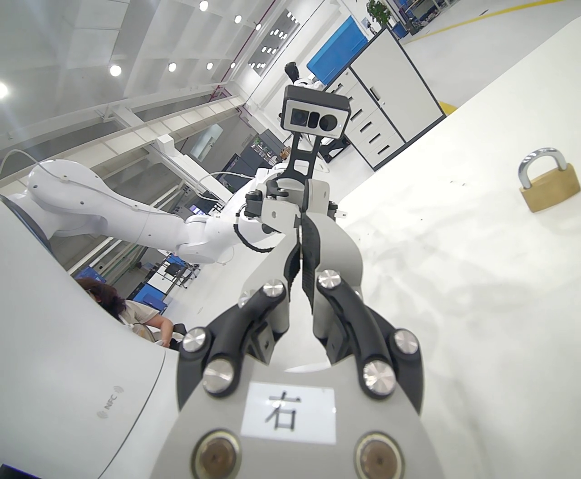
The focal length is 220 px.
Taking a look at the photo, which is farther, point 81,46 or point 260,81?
point 260,81

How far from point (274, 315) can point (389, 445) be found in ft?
0.170

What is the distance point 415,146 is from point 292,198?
0.410 m

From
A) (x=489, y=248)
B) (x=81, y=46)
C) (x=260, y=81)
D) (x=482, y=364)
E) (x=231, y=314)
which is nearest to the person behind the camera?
(x=231, y=314)

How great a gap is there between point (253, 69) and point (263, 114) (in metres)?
1.153

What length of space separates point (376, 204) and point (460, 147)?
0.557ft

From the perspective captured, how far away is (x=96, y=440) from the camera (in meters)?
0.221

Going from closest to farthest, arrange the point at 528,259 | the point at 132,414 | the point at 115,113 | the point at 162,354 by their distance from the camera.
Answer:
the point at 528,259
the point at 132,414
the point at 162,354
the point at 115,113

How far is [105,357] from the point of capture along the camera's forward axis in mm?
277

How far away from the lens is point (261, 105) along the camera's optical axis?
19.976 ft

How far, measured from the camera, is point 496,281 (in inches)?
7.76

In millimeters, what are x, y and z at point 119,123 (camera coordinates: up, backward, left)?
(1865, -3597, 3108)

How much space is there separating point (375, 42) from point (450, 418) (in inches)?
80.48

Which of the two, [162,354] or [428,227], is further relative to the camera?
[162,354]

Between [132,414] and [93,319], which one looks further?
[93,319]

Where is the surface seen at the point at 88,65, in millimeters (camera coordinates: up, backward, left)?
(2202, -2597, 2815)

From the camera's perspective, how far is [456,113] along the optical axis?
431 mm

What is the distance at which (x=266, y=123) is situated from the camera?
6.290 metres

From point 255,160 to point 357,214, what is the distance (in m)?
4.820

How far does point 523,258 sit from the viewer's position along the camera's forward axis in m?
0.190

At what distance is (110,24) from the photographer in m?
2.464

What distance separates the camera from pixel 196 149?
5721mm

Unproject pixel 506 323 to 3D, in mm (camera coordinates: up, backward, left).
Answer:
(-79, -171, -175)
